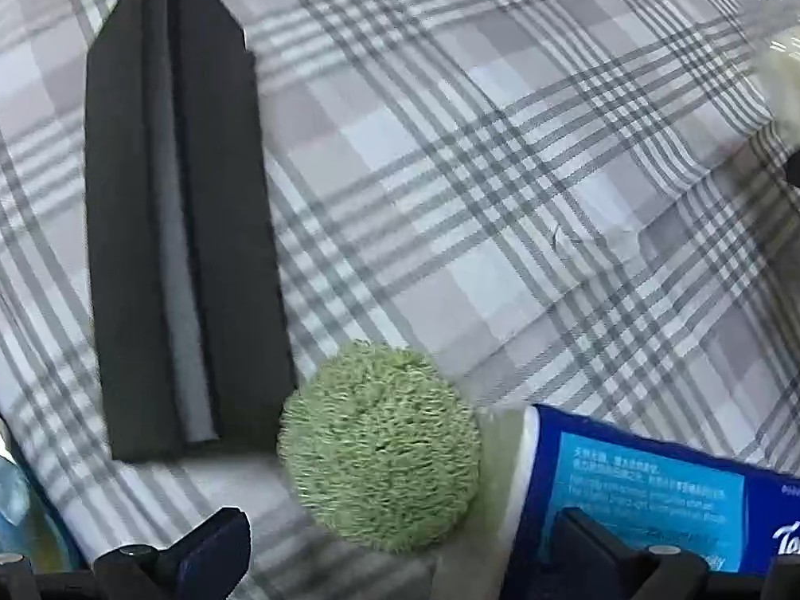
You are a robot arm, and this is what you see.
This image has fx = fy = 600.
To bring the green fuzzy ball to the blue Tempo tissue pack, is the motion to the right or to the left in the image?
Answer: Right.
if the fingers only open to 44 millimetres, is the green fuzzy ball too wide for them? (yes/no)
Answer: Yes.
